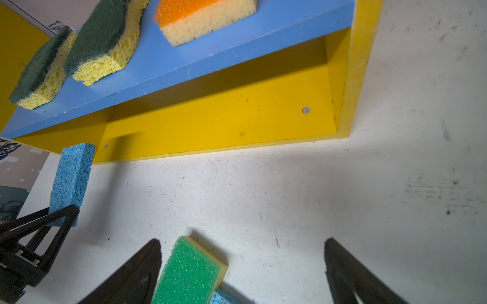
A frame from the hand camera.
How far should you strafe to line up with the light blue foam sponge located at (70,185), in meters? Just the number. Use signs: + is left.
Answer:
0.264
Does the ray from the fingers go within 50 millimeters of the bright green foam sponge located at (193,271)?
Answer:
no
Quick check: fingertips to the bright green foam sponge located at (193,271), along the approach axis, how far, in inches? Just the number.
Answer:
2.0
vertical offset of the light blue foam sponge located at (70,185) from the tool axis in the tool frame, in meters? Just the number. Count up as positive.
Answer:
-0.079
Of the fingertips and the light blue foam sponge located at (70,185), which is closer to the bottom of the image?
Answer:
the fingertips
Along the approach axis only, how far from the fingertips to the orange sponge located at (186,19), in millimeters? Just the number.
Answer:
76
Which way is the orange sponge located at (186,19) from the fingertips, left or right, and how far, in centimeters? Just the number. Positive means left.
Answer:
3.6
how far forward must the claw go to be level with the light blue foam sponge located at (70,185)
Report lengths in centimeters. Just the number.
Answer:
15.1
